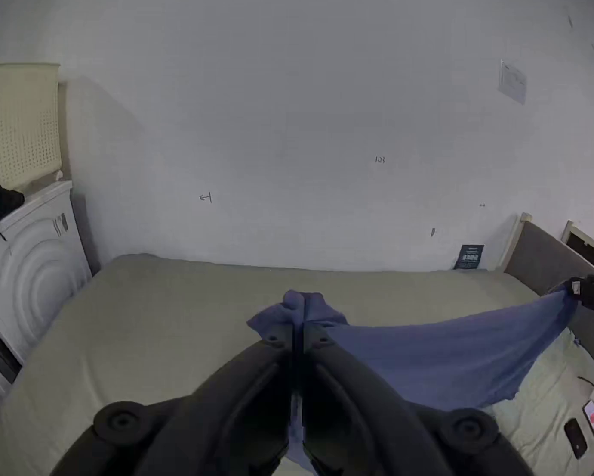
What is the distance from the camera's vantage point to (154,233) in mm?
935

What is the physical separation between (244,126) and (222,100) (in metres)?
0.126

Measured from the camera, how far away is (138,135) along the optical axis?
0.745 meters

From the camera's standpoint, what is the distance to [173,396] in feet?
1.456

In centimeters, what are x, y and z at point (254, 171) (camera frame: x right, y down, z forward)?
(-15.4, -23.9, 84.4)

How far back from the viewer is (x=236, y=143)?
31.26 inches

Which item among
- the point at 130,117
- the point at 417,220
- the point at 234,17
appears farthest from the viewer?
the point at 417,220

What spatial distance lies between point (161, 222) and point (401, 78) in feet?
3.588

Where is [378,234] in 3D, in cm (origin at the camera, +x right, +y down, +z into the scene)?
(34.2, -1.0, 99.0)

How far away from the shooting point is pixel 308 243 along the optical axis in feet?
3.241

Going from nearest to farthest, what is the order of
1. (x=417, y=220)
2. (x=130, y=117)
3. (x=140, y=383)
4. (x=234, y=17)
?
(x=140, y=383)
(x=234, y=17)
(x=130, y=117)
(x=417, y=220)

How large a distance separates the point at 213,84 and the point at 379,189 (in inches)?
28.51

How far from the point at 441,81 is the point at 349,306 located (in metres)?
0.924

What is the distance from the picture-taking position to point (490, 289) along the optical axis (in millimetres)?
912

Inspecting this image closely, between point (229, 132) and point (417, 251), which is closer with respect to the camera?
point (229, 132)

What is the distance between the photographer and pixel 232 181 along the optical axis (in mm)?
857

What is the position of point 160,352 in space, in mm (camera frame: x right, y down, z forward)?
(-363, 311, 544)

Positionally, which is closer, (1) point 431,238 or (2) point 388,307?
(2) point 388,307

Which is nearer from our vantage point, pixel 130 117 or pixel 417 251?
pixel 130 117

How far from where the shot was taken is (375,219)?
0.958 m

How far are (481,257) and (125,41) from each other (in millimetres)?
1953

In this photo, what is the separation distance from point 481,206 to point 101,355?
158.1cm

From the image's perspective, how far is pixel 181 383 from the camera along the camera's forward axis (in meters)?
0.480
